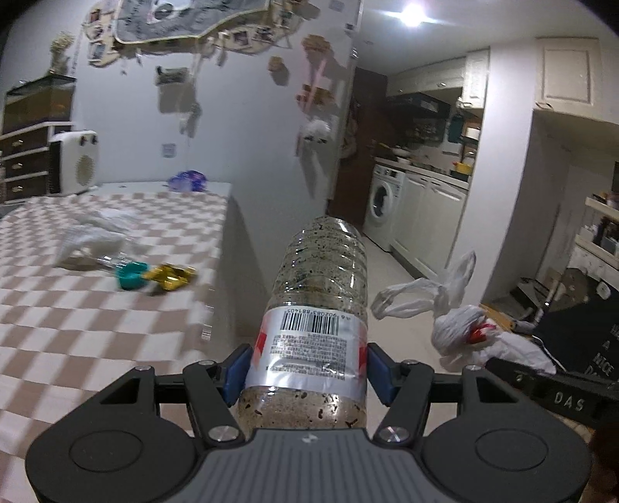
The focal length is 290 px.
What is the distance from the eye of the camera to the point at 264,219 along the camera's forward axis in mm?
1178

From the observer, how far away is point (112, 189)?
2.782 ft

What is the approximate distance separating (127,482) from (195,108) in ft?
3.884

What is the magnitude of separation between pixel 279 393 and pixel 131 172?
1212mm

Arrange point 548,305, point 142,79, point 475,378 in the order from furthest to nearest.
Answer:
1. point 548,305
2. point 142,79
3. point 475,378

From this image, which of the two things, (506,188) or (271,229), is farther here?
(506,188)

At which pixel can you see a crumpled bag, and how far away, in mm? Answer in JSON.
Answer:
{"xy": [92, 236], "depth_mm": 339}

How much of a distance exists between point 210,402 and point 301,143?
44.74 inches

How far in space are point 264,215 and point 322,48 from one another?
29.47 inches

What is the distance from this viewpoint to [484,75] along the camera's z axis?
1320mm

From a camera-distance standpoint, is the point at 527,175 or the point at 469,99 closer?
the point at 527,175

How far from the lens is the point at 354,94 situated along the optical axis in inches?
108.50

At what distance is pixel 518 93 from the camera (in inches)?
42.27

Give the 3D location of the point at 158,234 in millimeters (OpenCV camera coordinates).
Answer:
(-287, -92, 492)

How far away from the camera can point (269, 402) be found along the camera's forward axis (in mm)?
103

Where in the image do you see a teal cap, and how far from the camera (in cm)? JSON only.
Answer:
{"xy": [131, 276], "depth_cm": 32.9}

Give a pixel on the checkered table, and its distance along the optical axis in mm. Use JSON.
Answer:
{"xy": [77, 317], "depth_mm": 250}

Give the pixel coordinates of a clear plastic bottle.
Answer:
[315,309]

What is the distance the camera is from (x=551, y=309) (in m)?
1.126

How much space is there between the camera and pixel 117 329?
0.251 m

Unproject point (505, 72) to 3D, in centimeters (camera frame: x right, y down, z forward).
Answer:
(122.7, -131.1, 111.2)
